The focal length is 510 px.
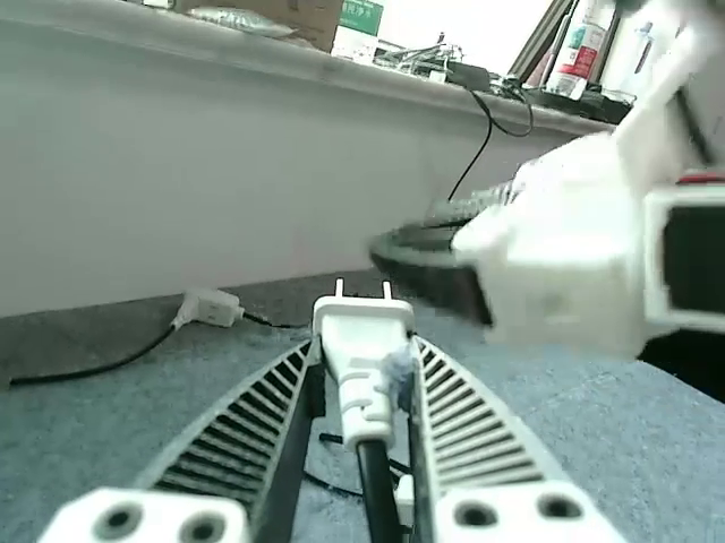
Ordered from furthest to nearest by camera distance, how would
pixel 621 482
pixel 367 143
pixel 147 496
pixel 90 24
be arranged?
pixel 367 143 > pixel 621 482 > pixel 90 24 > pixel 147 496

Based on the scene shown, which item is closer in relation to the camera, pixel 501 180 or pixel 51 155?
pixel 51 155

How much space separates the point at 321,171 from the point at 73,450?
35.4 centimetres

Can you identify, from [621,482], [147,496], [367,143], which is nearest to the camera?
[147,496]

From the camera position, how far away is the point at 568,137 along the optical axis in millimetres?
826

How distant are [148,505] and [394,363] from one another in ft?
0.204

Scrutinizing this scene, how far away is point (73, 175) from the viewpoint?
15.97 inches

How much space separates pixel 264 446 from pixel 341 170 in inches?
19.97

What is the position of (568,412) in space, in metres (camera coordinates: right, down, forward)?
(0.194, 0.133, 0.484)

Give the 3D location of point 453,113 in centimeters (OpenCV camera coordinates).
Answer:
(11.7, -20.1, 65.4)

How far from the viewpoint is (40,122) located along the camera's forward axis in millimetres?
374

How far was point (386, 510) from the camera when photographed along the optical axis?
9.9cm

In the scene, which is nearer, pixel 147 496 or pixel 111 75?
pixel 147 496

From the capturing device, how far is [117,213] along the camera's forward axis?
442 millimetres

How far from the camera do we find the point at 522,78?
2.656 ft

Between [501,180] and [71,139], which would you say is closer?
[71,139]

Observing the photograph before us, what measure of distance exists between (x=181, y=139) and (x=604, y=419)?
0.464 metres

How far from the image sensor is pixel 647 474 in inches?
16.51

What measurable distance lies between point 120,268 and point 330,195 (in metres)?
0.234

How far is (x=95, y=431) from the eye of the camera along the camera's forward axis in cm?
34.3

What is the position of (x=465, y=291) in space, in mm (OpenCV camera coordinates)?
(32, 6, 158)

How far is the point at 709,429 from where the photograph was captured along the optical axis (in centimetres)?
50.8

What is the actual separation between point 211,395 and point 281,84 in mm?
288
